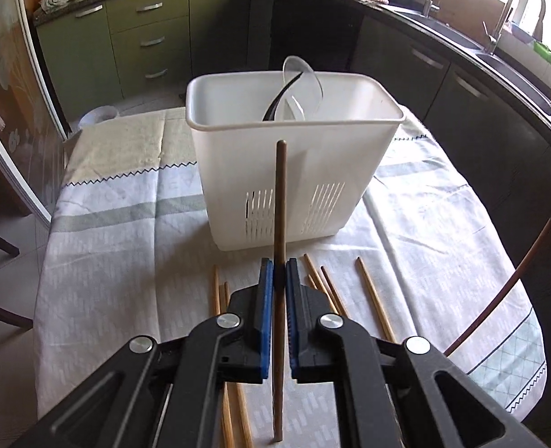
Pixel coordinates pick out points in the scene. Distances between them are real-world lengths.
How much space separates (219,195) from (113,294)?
15.7 centimetres

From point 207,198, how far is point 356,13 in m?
1.063

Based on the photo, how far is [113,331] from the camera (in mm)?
215

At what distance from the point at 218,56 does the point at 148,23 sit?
0.543 meters

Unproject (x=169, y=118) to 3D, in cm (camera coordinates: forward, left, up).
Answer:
(38.1, 16.4, 15.9)

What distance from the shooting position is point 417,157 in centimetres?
38.7

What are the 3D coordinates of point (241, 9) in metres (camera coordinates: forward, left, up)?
(1.318, 0.213, 1.302)

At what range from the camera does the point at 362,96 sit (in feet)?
0.654

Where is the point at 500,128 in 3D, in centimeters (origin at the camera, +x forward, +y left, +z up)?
(58.9, -67.8, 26.8)

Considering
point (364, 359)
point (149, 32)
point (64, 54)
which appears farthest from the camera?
point (149, 32)

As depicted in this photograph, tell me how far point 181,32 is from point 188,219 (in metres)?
1.535

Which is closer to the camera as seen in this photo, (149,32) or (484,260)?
(484,260)

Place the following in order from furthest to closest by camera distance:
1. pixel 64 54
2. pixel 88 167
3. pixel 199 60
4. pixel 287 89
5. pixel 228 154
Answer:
pixel 199 60
pixel 64 54
pixel 88 167
pixel 287 89
pixel 228 154

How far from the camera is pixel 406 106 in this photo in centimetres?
87.3

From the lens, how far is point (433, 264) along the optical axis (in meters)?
0.286

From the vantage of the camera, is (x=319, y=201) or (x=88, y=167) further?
(x=88, y=167)

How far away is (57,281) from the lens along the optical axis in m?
0.228

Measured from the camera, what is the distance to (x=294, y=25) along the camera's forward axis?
3.685ft

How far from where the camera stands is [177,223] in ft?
0.939

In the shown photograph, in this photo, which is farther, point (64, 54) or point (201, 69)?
point (201, 69)

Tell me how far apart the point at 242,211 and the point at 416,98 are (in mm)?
909

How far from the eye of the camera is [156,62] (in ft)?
4.392

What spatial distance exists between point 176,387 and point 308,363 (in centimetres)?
3.6
